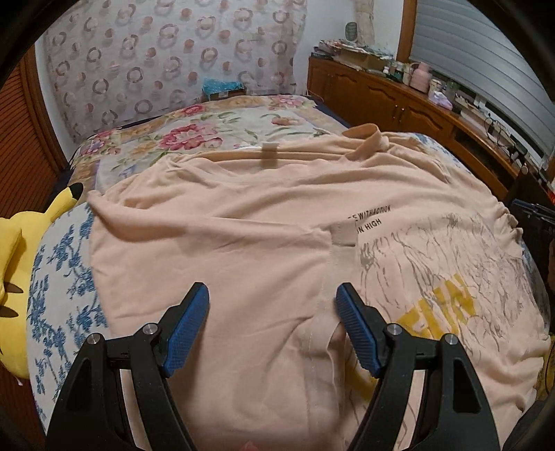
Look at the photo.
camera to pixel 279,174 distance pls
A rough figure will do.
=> 19 centimeters
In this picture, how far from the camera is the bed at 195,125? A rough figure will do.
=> 85 centimeters
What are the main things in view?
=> bed, peach garment, wooden cabinet, blue-tipped gripper
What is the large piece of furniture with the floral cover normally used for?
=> sleeping or resting
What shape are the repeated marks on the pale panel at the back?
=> rings
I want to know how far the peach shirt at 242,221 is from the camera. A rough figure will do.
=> 16 centimeters
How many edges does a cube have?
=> twelve
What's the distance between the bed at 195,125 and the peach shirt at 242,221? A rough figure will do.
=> 91 centimeters
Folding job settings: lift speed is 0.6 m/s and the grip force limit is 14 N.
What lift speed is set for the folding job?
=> The lift speed is set to 0.6 m/s.
